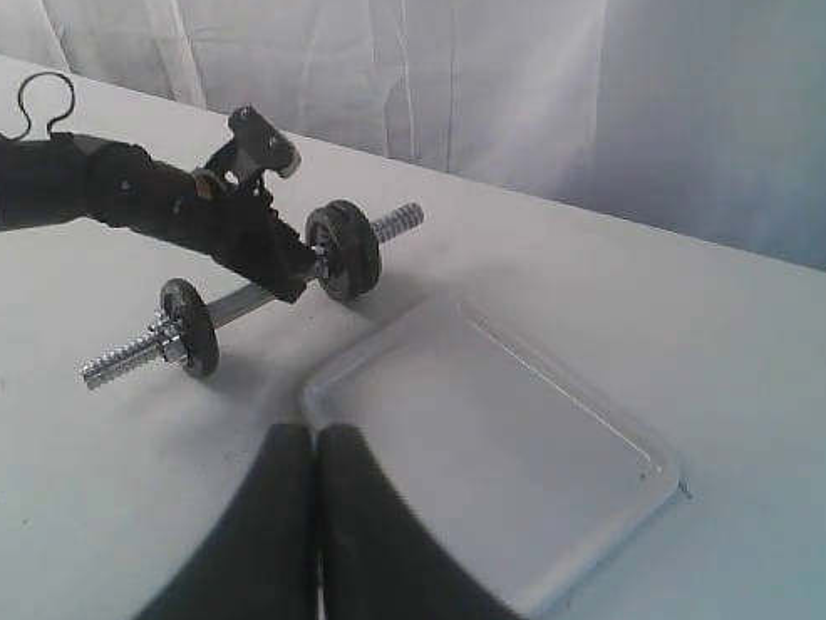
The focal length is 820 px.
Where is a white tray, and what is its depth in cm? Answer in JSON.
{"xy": [526, 475], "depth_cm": 64.8}
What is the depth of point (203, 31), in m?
1.098
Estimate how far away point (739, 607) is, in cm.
56.1
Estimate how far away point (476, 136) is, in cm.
92.6
